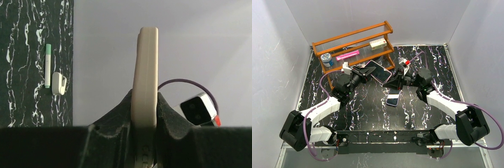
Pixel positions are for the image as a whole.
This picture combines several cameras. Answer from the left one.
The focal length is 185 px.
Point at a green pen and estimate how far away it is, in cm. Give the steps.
Pixel: (47, 64)
Edge pixels: (47, 88), (47, 44)
Apparent span = 88 − 44 = 44 px
Physical span ≈ 12.3 cm
Depth = focal length × physical span / apparent span = 185 × 12.3 / 44 = 51.7 cm
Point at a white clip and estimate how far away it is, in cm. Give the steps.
Pixel: (58, 83)
Edge pixels: (59, 72), (59, 94)
Apparent span = 94 − 72 = 22 px
Physical span ≈ 6.7 cm
Depth = focal length × physical span / apparent span = 185 × 6.7 / 22 = 56.3 cm
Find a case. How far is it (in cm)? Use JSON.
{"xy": [145, 71], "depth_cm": 9.7}
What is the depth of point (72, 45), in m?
0.711
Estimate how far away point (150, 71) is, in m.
0.098
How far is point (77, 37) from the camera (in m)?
0.752
